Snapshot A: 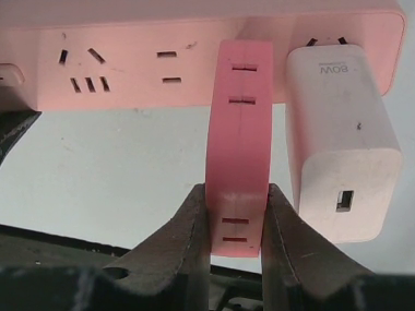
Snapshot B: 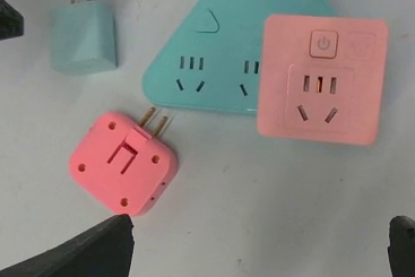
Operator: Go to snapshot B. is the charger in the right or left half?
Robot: left
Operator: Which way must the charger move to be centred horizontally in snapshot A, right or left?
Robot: left
